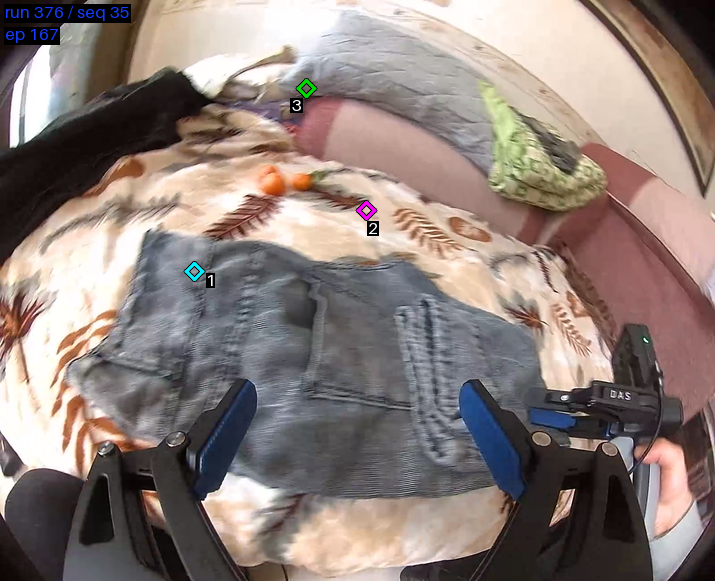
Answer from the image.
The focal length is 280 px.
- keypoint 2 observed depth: 44.4 cm
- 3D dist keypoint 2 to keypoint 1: 33.1 cm
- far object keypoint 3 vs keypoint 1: keypoint 3
